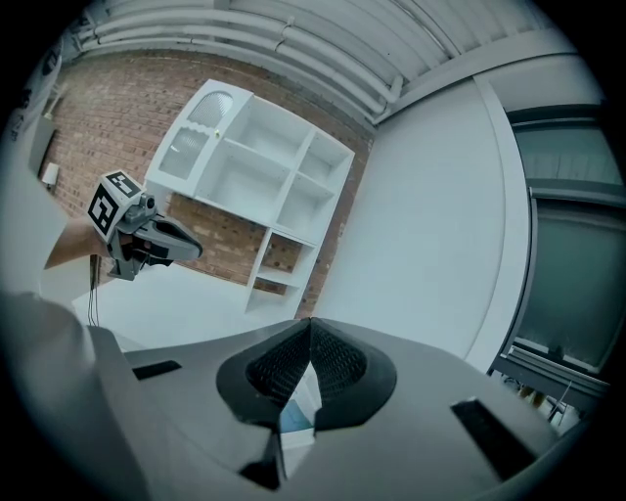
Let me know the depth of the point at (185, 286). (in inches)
about 26.7 inches
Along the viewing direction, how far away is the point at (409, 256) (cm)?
about 65.7 centimeters
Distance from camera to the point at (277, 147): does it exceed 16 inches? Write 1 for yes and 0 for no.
1
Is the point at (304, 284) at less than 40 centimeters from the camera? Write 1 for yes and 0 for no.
0
